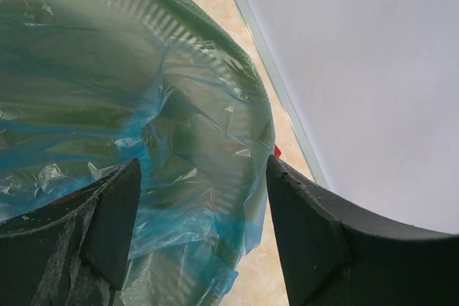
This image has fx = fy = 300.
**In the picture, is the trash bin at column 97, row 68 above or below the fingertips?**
above

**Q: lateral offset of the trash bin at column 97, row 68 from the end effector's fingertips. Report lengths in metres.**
left: 0.064 metres

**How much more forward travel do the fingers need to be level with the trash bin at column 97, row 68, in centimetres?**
6.1 centimetres

